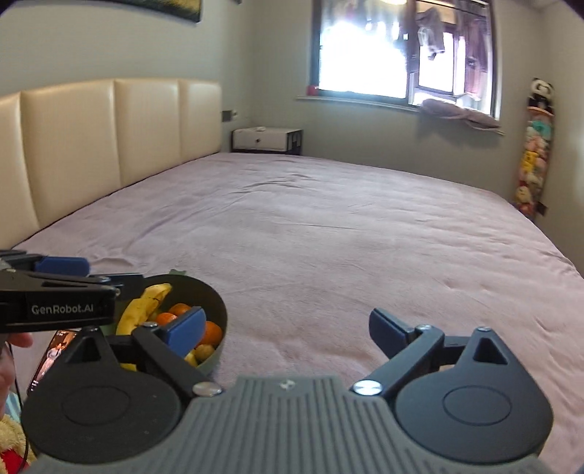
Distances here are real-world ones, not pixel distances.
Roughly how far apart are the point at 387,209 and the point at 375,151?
1.47 m

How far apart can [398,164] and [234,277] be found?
2055 millimetres

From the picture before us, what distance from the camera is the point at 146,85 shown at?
3.372ft

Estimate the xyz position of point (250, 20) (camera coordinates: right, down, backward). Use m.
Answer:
(-0.345, -2.055, -1.849)

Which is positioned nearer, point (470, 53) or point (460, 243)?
point (460, 243)

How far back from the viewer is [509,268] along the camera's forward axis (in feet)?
1.91

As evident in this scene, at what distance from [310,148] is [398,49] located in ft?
4.80

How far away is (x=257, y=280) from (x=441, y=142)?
2.16m

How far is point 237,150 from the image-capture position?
6.917 feet

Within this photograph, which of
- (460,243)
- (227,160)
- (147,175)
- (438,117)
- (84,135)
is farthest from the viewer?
(438,117)

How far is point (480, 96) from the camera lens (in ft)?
7.06

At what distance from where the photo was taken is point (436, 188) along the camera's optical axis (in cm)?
121.3

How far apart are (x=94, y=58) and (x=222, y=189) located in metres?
0.91

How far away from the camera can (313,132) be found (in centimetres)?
226.1

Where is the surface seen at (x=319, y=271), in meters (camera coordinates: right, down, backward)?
(0.066, 0.054, -0.581)

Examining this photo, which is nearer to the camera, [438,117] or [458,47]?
[438,117]

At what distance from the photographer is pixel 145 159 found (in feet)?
3.90

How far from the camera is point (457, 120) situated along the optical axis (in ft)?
5.93

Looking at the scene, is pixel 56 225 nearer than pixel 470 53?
Yes

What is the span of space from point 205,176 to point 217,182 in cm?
13.1

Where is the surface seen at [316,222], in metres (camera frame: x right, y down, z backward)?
(0.082, -0.070, -0.805)

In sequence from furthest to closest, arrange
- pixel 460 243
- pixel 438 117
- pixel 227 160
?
pixel 438 117 → pixel 227 160 → pixel 460 243

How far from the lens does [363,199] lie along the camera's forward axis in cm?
99.4
